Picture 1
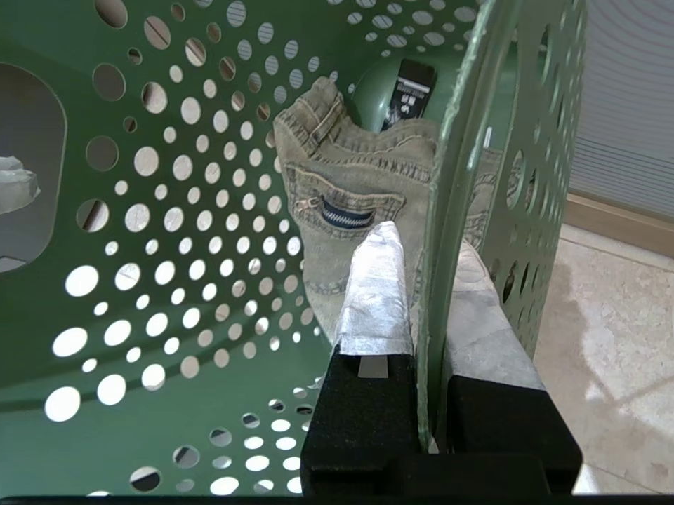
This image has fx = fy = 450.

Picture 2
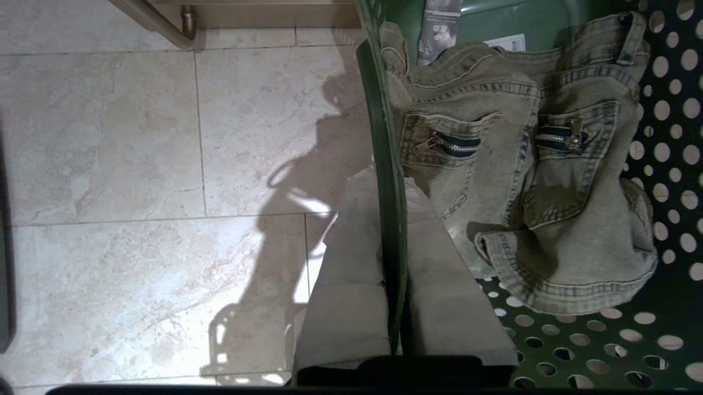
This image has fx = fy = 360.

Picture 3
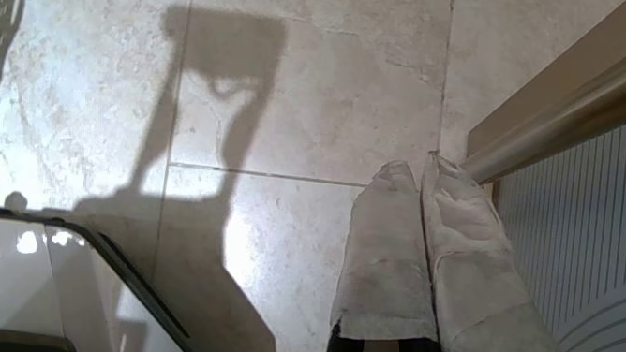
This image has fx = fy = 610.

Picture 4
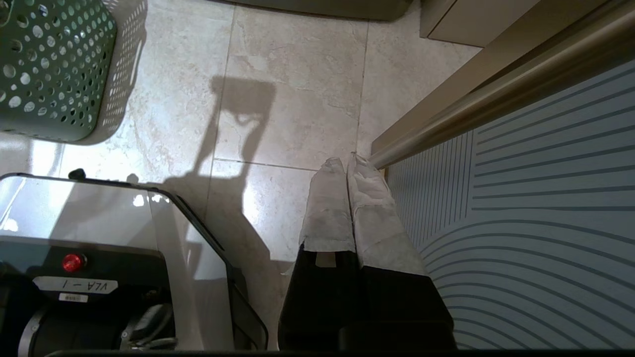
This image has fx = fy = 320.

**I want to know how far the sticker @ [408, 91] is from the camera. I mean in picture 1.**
41.0 centimetres

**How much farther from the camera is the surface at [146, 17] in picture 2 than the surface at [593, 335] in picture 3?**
15.8 centimetres

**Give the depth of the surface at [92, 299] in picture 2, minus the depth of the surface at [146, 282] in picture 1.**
45.3 centimetres

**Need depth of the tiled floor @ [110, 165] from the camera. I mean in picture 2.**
73.9 centimetres

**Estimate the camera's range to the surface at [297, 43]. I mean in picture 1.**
36.2 centimetres

